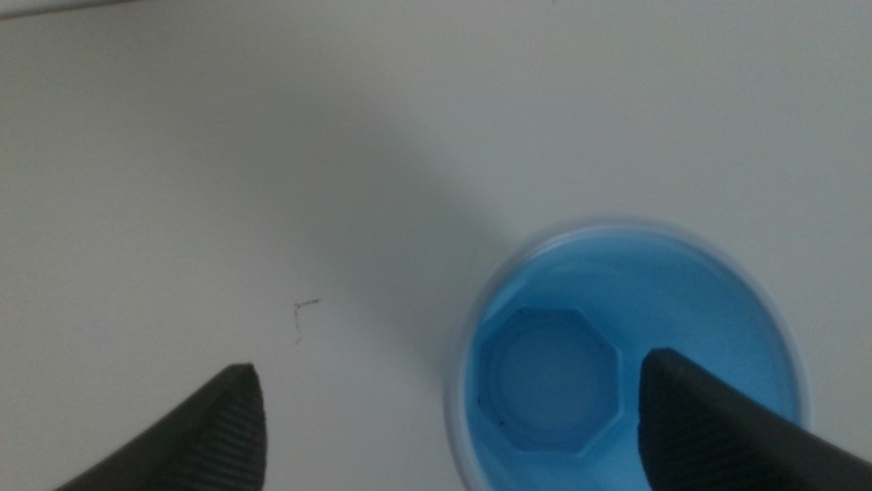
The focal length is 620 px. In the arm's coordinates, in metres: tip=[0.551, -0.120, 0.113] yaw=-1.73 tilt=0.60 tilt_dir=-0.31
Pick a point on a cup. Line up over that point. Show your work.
Cup: at (620, 362)
Where the gripper would land: (428, 401)
Offset right in the picture ≈ 0.061 m
Offset up in the picture ≈ 0.011 m
Picture right, in the arm's axes = (cos(yaw), sin(yaw)) = (cos(-1.73), sin(-1.73)) = (-0.159, -0.987)
Picture up, in the arm's axes = (-sin(yaw), cos(yaw)) = (0.987, -0.159)
Move = offset right × picture right + offset up × picture up = 0.061 × (-0.159, -0.987) + 0.011 × (0.987, -0.159) = (0.001, -0.062) m
Target = tip + move = (0.551, -0.120) + (0.001, -0.062) = (0.552, -0.182) m
Distance to move = √(0.001² + (-0.062)²) = 0.062 m
Lined up before the move (within 0.02 m)? 0.062 ≥ 0.02, so no
